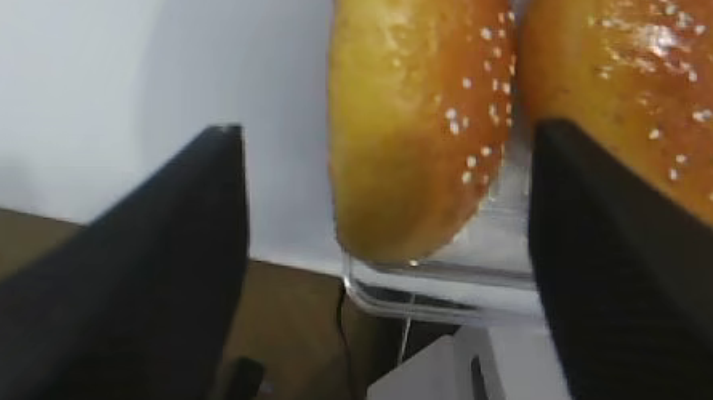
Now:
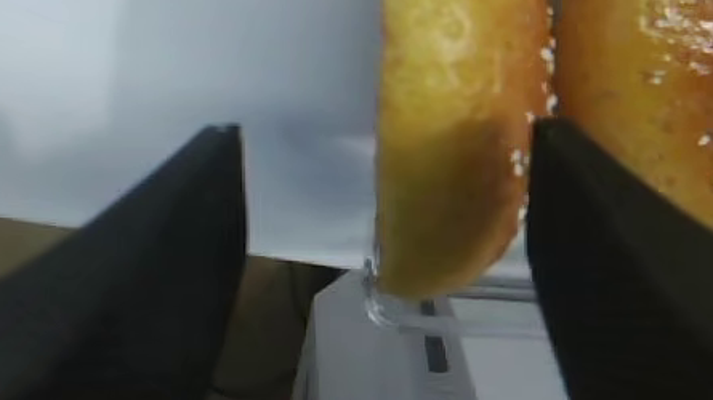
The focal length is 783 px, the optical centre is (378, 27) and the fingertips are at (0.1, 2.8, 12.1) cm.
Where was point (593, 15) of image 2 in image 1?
[550, 19]
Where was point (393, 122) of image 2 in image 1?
[339, 77]
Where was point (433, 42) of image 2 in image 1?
[374, 8]
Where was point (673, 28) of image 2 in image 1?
[618, 27]
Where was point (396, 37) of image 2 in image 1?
[343, 3]
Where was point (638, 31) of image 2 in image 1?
[587, 30]
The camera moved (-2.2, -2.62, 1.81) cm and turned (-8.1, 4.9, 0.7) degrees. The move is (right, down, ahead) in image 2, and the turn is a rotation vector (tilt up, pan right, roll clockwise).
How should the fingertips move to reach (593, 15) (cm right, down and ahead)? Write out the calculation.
Same point in image 1: (550, 19)
Lens distortion: small
Without the rotation = (550, 19) rotated by (8.1, -4.9, -0.7) degrees = (482, -93)
Shift in x = 482 - 593 = -111 px
Pixels from centre = 482 - 378 = 104 px
Depth = (focal length * move right - pixels from centre * move ahead) / shift = (783 * (-2.2) - 104 * 1.81) / (-111) = (-1722.6 - 188.24) / (-111) = -1910.84 / (-111) = 17.2 cm
Right of the camera = (x - centre x) * depth / focal length = (593 - 378) * 17.2 / 783 = 4.7 cm
Down from the camera = (y - centre y) * depth / focal length = (15 - 27) * 17.2 / 783 = -0.3 cm
Offset = (right, down, depth) - fingertips = (4.7, -0.3, 17.2) - (0.1, 2.8, 12.1) = (4.6, -3.1, 5.1) cm
Between the fingers? no
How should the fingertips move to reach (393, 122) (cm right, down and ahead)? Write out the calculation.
Same point in image 1: (339, 77)
Lens distortion: small
Without the rotation = (339, 77) rotated by (8.1, -4.9, -0.7) degrees = (271, -33)
Shift in y = -33 - 122 = -155 px
Pixels from centre = -33 - 27 = -60 px
Depth = (focal length * move down - pixels from centre * move ahead) / shift = (783 * (-2.62) - (-60) * 1.81) / (-155) = (-2051.46 - (-108.6)) / (-155) = -1942.86 / (-155) = 12.5 cm
Right of the camera = (x - centre x) * depth / focal length = (393 - 378) * 12.5 / 783 = 0.2 cm
Down from the camera = (y - centre y) * depth / focal length = (122 - 27) * 12.5 / 783 = 1.5 cm
Offset = (right, down, depth) - fingertips = (0.2, 1.5, 12.5) - (0.1, 2.8, 12.1) = (0.1, -1.3, 0.4) cm
Between the fingers? maybe
